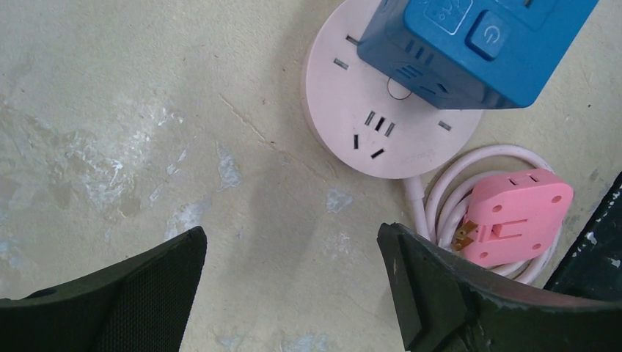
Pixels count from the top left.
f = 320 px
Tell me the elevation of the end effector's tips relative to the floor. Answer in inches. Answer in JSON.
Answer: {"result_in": 2.1}
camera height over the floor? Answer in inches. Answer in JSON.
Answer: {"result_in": 7.6}
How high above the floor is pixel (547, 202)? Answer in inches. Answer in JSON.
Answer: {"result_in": 1.4}
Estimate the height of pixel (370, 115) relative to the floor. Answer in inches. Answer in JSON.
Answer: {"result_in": 1.2}
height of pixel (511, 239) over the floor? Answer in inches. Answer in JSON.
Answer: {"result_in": 1.0}
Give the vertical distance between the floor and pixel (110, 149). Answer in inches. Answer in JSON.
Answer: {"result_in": 0.0}
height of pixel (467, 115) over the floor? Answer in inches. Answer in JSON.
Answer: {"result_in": 1.2}
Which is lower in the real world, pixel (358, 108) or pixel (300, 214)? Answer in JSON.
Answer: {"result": "pixel (300, 214)"}
